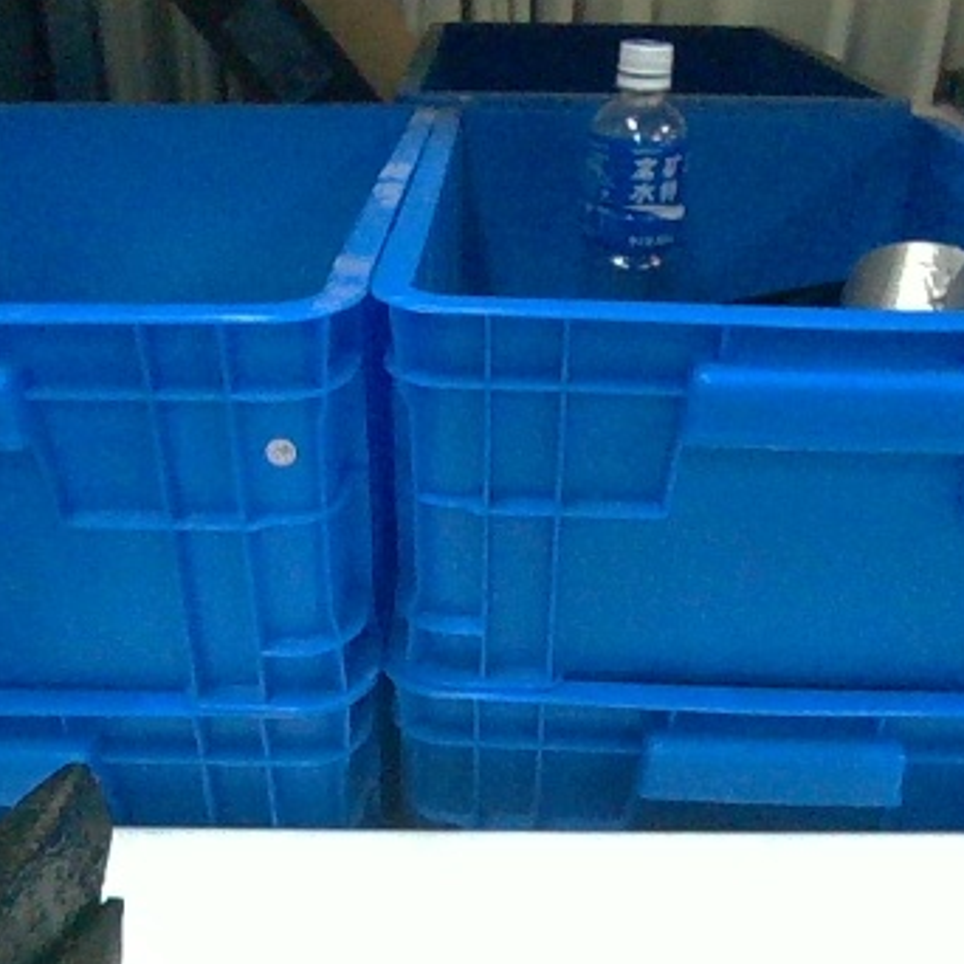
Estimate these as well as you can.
The blue box at [666, 483], left of the hand or right of it?
Answer: right
how much further does the gripper need to advance to be level with the blue box at [666, 483]
Answer: 281mm
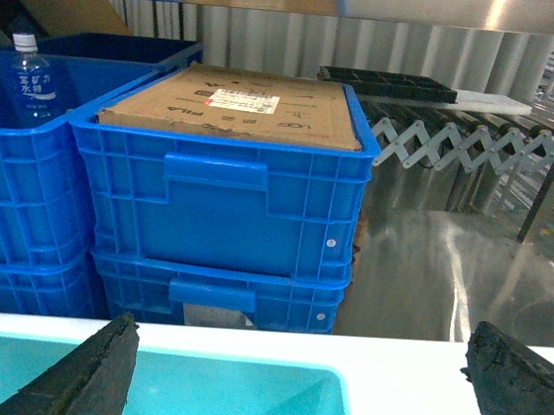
The teal bin, left of the hand or right of it?
Answer: left
how much further does the gripper need to advance to be level with the teal bin
Answer: 124mm
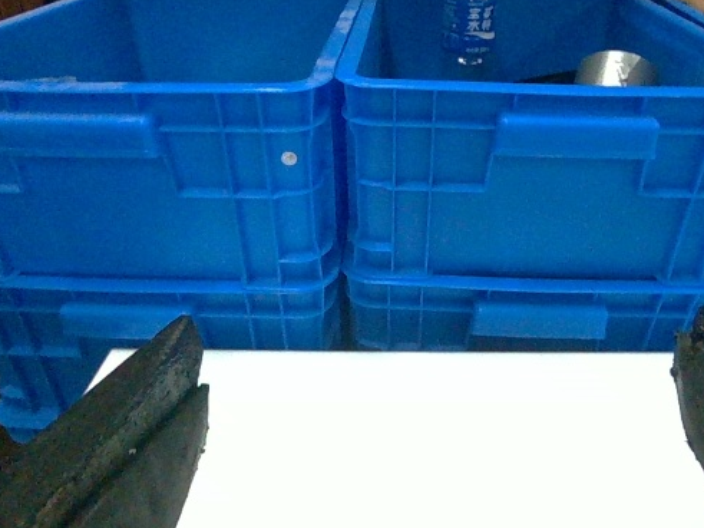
The blue box at [491, 175], left of the hand or right of it?
Answer: right
how much further does the gripper need to advance to be level with the blue box at [491, 175]
Answer: 282mm
